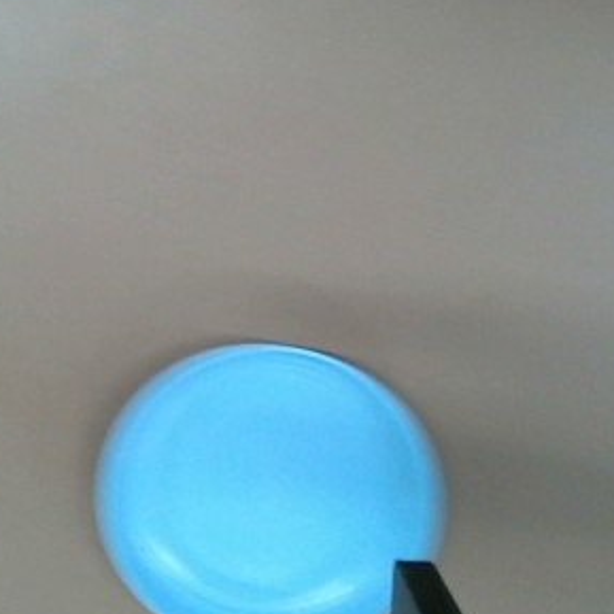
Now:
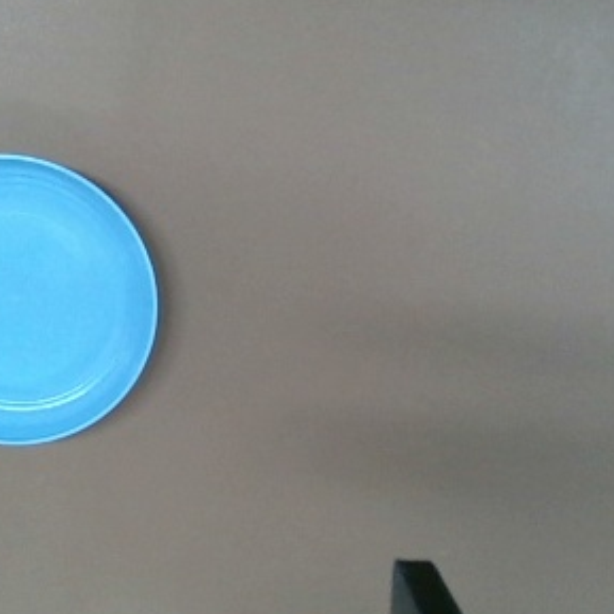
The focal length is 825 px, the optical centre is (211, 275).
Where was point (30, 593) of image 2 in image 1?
out of view
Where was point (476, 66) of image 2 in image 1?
out of view
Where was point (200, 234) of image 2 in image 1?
[473, 431]
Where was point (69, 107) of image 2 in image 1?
[340, 284]
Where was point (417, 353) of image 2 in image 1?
out of view
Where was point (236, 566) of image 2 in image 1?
out of view
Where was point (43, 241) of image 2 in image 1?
[298, 427]
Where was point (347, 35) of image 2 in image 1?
out of view
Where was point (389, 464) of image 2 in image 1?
out of view
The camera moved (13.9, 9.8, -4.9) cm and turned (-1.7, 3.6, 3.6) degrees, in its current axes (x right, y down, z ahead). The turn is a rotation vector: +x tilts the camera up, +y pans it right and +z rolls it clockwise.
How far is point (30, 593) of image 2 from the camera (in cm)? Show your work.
In image 1: out of view, so can't triangulate
Depth by eye: about 60.4 cm
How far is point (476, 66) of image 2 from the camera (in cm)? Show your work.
In image 1: out of view, so can't triangulate
Depth by eye: about 53.4 cm
